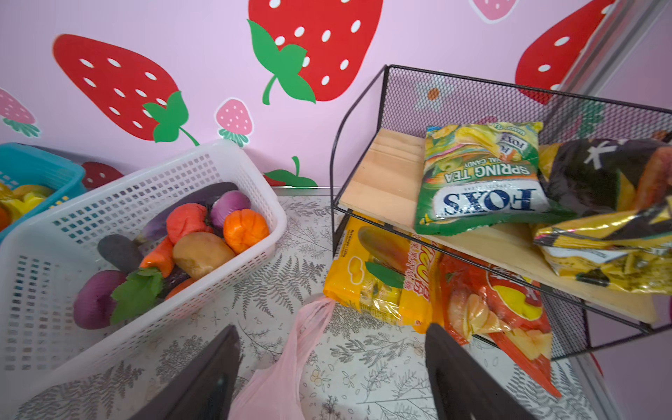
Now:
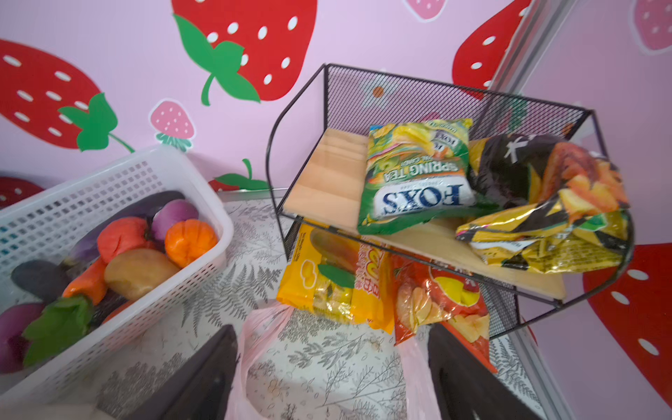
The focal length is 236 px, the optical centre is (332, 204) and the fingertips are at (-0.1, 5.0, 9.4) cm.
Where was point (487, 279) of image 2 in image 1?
[558, 292]
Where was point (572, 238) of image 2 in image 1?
[668, 256]
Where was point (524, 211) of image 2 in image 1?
[621, 218]
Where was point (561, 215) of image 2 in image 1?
[667, 224]
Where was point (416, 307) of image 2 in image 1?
[471, 314]
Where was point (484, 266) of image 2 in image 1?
[555, 277]
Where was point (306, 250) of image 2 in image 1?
[354, 247]
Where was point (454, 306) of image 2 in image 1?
[515, 318]
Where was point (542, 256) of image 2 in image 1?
[628, 273]
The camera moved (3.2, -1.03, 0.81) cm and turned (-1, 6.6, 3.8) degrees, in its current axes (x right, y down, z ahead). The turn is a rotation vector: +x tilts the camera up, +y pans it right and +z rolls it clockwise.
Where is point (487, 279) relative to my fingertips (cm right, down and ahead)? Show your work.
Same point in image 1: (558, 292)
Lens distortion: small
Without the rotation = (558, 292) rotated by (1, -6.6, -3.8) degrees = (514, 267)
Parallax in x = 514 − 487 = 27 px
Pixels from centre = 514 − 332 = 182 px
Depth = (focal length × move right − pixels from centre × move ahead) / parallax = (236 × 3.2 − 182 × 0.81) / 27 = (755.2 − 147.42) / 27 = 607.78 / 27 = 22.5 cm
Right of the camera ≈ 14.9 cm
Down from the camera ≈ 6.8 cm
From the fingertips = (right, down, depth) − fingertips = (14.9, 6.8, 22.5) − (-0.1, 5.0, 9.4) = (15.0, 1.8, 13.1) cm
Between the fingers? no
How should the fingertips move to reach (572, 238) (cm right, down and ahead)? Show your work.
Same point in image 1: (668, 256)
Lens distortion: small
Without the rotation = (668, 256) rotated by (1, -6.6, -3.8) degrees = (598, 227)
Parallax in x = 598 − 572 = 26 px
Pixels from centre = 598 − 332 = 266 px
Depth = (focal length × move right − pixels from centre × move ahead) / parallax = (236 × 3.2 − 266 × 0.81) / 26 = (755.2 − 215.46) / 26 = 539.74 / 26 = 20.8 cm
Right of the camera ≈ 21.3 cm
Down from the camera ≈ 2.8 cm
From the fingertips = (right, down, depth) − fingertips = (21.3, 2.8, 20.8) − (-0.1, 5.0, 9.4) = (21.4, -2.2, 11.4) cm
Between the fingers? no
